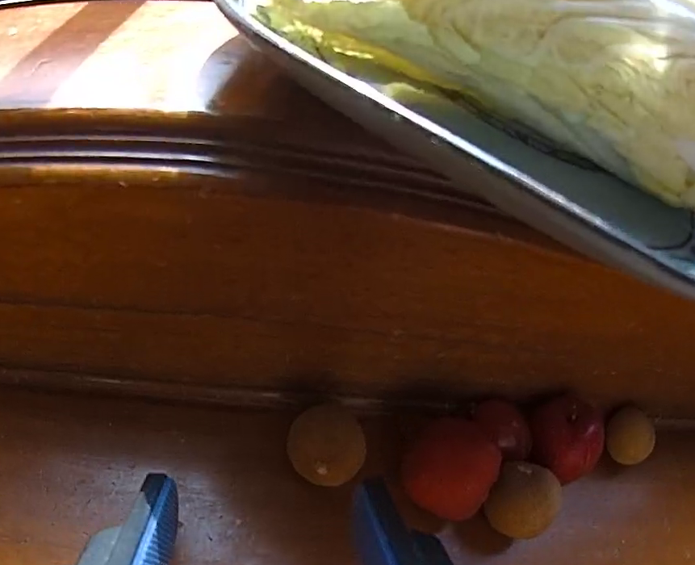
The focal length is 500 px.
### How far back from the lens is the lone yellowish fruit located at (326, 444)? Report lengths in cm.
13.7 cm.

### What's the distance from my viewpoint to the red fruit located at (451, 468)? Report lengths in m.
0.136 m.

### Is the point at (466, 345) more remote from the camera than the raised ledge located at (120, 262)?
Yes.

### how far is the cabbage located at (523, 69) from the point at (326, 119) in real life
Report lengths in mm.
44 mm.

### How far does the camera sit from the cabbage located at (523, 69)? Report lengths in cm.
9.0 cm.

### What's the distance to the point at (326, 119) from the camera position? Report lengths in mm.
105 mm.

